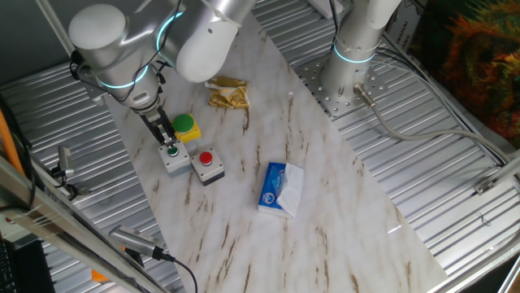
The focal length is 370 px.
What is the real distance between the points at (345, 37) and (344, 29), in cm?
2.0
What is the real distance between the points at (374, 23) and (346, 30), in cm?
8.5
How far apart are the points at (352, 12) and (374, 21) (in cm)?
6.3
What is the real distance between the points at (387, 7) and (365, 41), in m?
0.114
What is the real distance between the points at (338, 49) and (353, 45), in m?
0.057
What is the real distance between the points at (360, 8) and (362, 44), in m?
0.116
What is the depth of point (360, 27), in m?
0.982
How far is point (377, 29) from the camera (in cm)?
99.1
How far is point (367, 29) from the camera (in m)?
0.981
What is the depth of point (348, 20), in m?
0.998
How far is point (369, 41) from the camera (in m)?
1.023
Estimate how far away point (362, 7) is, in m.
0.927
